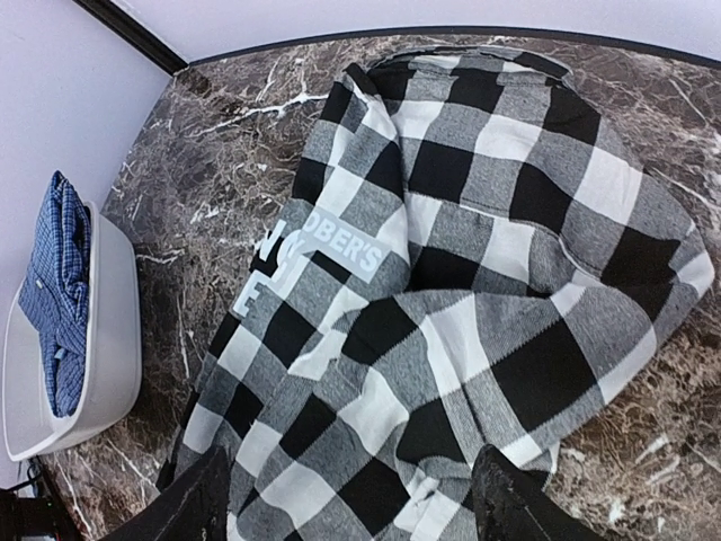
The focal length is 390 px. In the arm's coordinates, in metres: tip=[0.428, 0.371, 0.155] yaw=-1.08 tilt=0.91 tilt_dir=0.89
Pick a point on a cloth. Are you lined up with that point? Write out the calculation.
Cloth: at (474, 265)
Going straight down, the gripper lands at: (442, 439)
Offset right in the image ≈ 0.020 m
Offset up in the image ≈ 0.101 m
Image right, in the arm's axes = (cos(yaw), sin(yaw)) = (cos(-1.08), sin(-1.08)) = (0.471, -0.882)
Image up, in the arm's axes = (-sin(yaw), cos(yaw)) = (0.882, 0.471)
Move = offset right × image right + offset up × image up = 0.020 × (0.471, -0.882) + 0.101 × (0.882, 0.471) = (0.099, 0.030) m
New position = tip + move = (0.428, 0.371) + (0.099, 0.030) = (0.527, 0.401) m
Length of the move = √(0.099² + 0.030²) = 0.103 m
Lined up (within 0.02 m)? 0.103 ≥ 0.02, so no
